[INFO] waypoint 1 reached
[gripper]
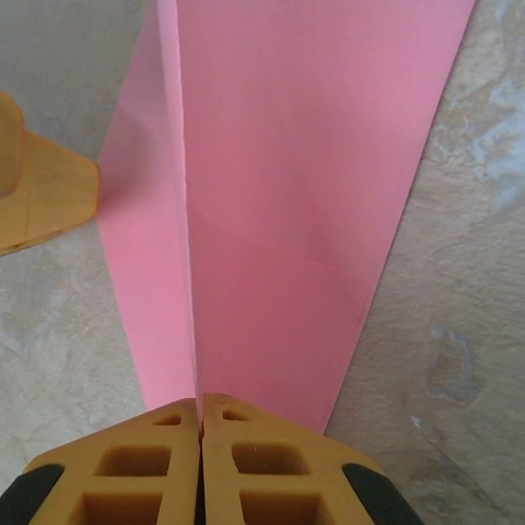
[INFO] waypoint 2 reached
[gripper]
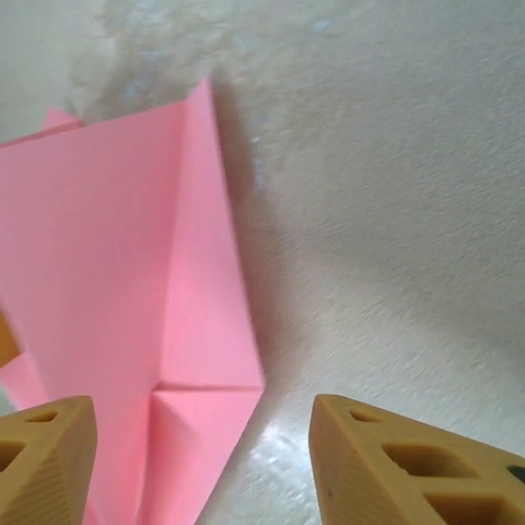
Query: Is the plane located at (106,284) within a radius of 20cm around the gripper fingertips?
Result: yes
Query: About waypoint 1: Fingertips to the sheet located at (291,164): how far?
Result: approx. 6.4cm
